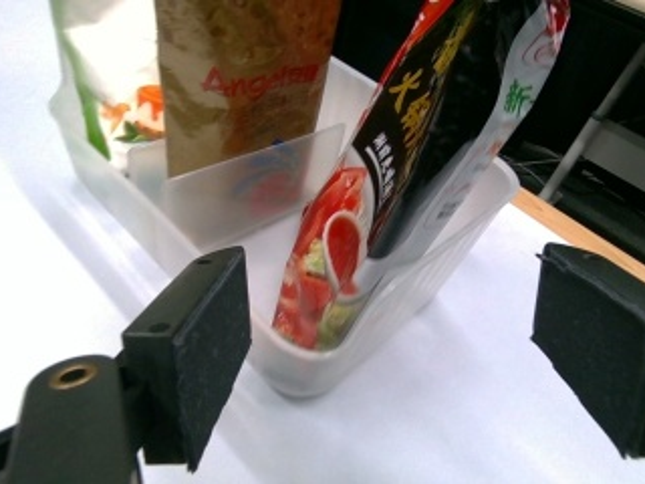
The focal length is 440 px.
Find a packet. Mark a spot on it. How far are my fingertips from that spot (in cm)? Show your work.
Where the fingertips would meet: at (390, 267), depth ≈ 11.2 cm
Packet: at (244, 49), depth ≈ 19.0 cm
Ahead = object depth - fingertip depth = 19.0 - 11.2 = 7.8 cm
Right of the fingertips ≈ -5.7 cm
Down from the fingertips ≈ -9.0 cm
Straight-line distance = sqrt(ahead^2 + right^2 + down^2) = sqrt(7.8^2 + (-5.7)^2 + (-9.0)^2) = 13.2 cm
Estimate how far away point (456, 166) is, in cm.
12.0
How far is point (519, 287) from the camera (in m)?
0.304
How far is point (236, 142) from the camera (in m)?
0.220
